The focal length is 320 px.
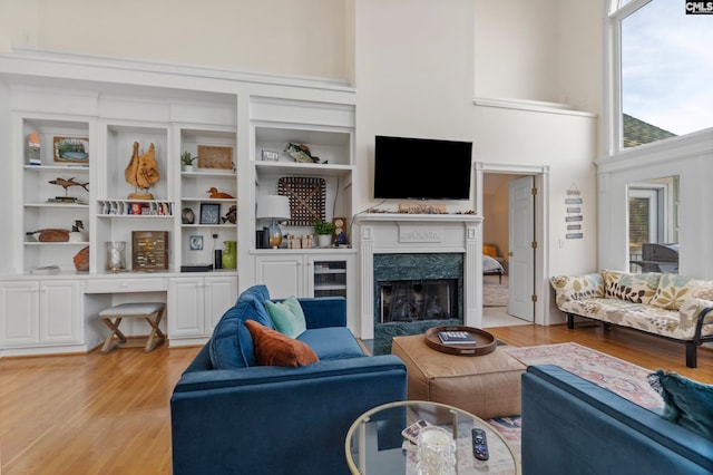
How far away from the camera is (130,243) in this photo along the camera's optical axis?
152 inches

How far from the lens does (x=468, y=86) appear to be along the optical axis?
430 cm

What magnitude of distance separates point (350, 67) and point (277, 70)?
100 centimetres

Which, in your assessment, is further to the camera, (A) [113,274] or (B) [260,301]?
(A) [113,274]

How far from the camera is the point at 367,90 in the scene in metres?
4.00

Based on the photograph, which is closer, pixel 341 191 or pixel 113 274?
pixel 113 274

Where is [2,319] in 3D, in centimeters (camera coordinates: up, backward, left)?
(-82, -318, 355)

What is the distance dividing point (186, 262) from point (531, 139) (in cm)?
501

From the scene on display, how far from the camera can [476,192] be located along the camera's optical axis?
14.3 ft

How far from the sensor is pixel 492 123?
14.5 feet

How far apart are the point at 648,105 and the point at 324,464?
5621 mm

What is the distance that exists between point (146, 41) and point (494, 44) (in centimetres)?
506

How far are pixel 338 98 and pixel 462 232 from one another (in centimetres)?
233

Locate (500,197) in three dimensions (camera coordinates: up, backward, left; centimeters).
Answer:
(115, -923, -420)

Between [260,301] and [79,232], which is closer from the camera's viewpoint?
[260,301]

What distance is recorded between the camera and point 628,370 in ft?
9.57

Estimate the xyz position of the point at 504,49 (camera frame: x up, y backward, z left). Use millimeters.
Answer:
(3054, -5156, -2401)

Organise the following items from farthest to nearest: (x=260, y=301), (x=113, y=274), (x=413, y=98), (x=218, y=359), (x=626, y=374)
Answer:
(x=413, y=98), (x=113, y=274), (x=626, y=374), (x=260, y=301), (x=218, y=359)

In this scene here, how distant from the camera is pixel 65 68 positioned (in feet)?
10.5

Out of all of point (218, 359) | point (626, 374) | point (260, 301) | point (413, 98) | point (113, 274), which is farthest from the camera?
point (413, 98)

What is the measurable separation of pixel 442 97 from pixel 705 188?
10.4ft

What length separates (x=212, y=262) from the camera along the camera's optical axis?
4059 mm

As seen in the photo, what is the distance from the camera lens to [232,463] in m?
1.30
